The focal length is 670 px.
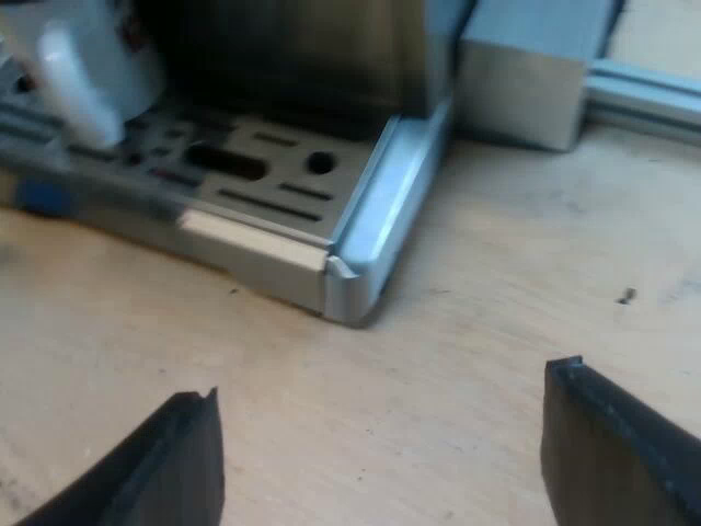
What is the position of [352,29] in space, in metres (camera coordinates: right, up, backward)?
(-0.005, 0.140, -0.383)

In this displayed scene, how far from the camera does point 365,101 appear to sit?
16.63 inches

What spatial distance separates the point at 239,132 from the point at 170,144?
4.4cm

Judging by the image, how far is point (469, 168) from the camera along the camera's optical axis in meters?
0.464

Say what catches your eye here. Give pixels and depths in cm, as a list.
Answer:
- aluminium rail [646,88]: 44.6 cm
- drip tray [362,236]: 37.6 cm
- wooden table [526,252]: 42.5 cm
- grey block [526,77]: 42.3 cm

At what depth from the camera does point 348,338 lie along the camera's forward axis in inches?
15.88

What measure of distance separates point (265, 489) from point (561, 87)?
0.975ft

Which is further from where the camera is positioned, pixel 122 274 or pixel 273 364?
pixel 122 274

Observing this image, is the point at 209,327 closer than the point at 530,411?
No

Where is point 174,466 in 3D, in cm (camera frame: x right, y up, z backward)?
(-2.6, -2.6, -9.3)

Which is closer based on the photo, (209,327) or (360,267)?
(360,267)

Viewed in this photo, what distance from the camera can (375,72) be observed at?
40.5 centimetres

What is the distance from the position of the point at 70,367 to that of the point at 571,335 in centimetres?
29.9

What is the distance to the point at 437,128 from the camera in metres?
0.422

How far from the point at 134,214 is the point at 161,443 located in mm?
338

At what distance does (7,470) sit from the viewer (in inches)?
14.82

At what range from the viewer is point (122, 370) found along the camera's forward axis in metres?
0.403

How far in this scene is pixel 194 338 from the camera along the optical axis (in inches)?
16.20
